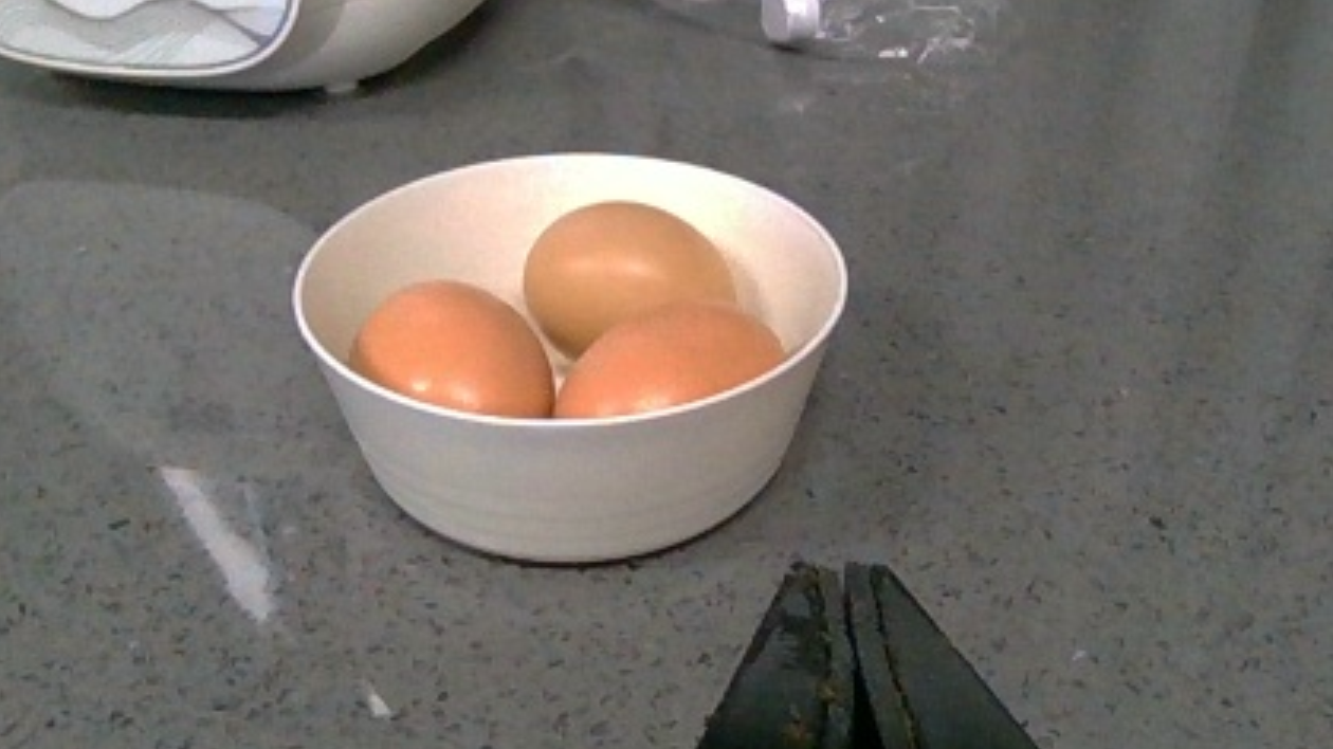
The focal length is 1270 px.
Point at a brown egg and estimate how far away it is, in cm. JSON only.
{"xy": [445, 347], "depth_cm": 25.9}
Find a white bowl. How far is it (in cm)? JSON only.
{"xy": [531, 490], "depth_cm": 24.0}
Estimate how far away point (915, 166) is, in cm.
44.8
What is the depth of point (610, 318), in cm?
29.2
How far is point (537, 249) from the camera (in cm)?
30.8
